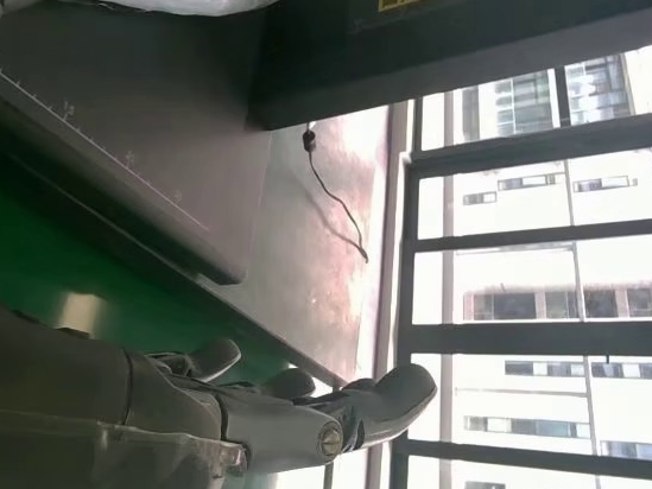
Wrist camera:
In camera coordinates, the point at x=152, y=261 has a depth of 15.7 in.
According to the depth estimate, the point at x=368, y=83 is 16.2 in from the camera.
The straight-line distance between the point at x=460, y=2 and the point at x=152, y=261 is 12.2 in.
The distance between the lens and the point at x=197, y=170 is 15.2 in.
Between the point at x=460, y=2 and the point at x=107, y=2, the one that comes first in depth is the point at x=107, y=2.
